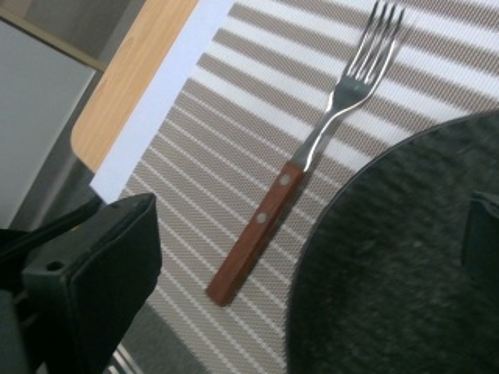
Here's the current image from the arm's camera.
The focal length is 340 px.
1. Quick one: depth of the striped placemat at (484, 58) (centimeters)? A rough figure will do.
Depth: 18 cm.
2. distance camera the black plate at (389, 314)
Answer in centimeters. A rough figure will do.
About 16 cm from the camera.
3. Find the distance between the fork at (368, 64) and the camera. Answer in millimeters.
206 mm.
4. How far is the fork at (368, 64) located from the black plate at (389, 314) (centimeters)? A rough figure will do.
Best guess: 14 cm.
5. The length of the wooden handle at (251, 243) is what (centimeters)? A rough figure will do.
It measures roughly 10 cm.
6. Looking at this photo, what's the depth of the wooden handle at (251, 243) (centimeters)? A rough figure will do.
20 cm from the camera.
